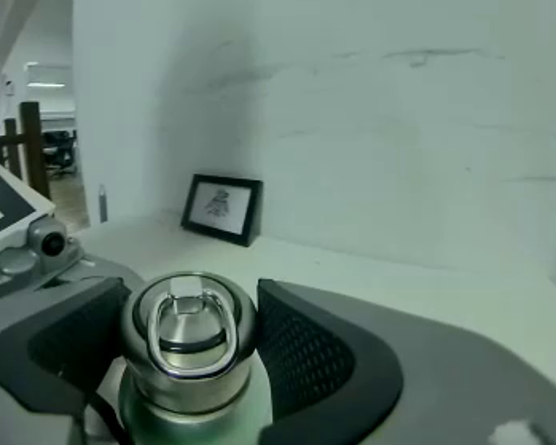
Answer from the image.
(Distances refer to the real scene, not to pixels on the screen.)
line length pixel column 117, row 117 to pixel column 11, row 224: 570 millimetres.
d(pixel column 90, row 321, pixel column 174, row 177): 470 millimetres.
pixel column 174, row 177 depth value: 483 millimetres.
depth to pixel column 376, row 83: 295 millimetres.
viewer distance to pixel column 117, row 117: 500 millimetres.
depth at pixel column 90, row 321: 62 millimetres.
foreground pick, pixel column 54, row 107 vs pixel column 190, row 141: Pixel column 190, row 141.
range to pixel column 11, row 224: 87 millimetres.
